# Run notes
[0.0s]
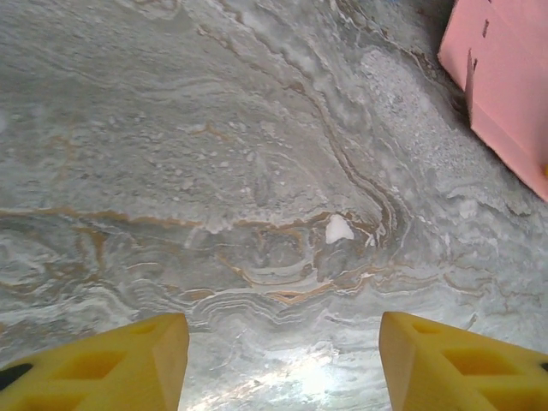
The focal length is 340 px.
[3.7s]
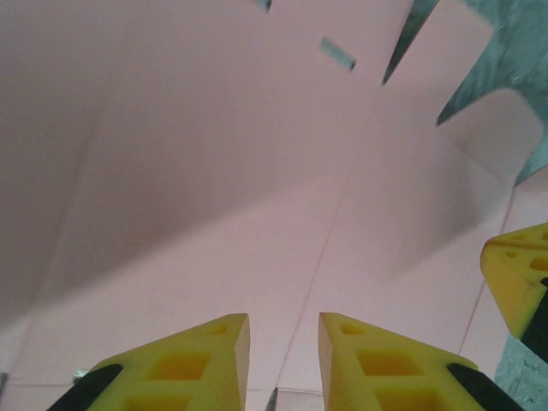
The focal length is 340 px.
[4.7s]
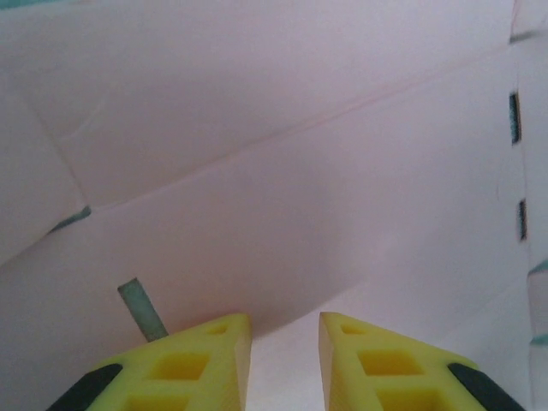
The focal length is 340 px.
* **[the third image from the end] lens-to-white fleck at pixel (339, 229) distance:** 8.4 inches
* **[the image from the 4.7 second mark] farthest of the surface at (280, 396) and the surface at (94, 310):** the surface at (280, 396)
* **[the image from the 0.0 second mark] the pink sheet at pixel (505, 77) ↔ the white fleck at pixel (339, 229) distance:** 9.4 inches
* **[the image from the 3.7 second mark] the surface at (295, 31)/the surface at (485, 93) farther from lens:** the surface at (485, 93)
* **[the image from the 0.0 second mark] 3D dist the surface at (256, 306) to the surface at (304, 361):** 1.8 inches
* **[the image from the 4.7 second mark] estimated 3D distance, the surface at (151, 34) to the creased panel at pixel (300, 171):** 1.9 inches
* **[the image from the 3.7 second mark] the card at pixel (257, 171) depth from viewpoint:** 5.3 inches
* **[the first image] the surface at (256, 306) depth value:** 7.2 inches
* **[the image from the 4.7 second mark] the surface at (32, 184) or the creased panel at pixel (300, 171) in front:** the surface at (32, 184)
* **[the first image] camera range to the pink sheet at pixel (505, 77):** 12.2 inches
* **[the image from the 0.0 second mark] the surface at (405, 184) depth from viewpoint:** 9.5 inches
